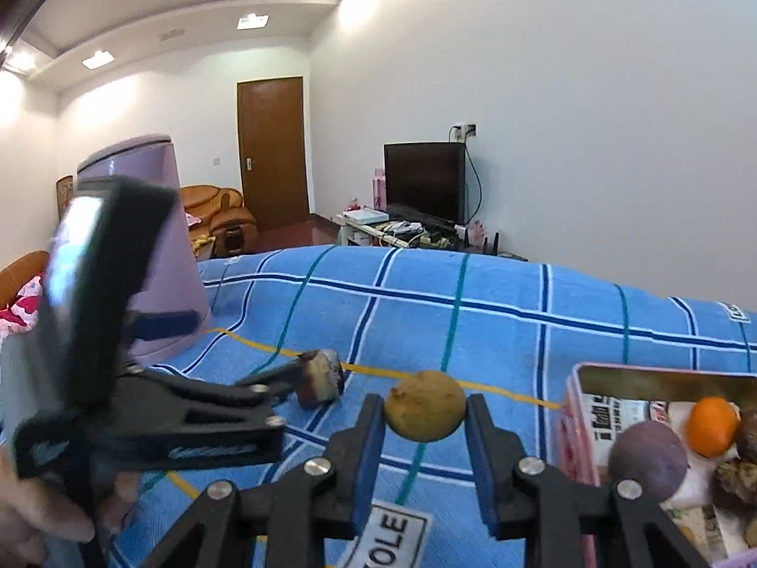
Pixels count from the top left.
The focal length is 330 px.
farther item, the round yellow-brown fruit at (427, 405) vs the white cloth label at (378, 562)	The white cloth label
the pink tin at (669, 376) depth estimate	19.0 cm
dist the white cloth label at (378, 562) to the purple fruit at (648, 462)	14.5 cm
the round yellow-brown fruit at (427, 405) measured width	2.8 cm
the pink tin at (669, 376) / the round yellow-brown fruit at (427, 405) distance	19.9 cm
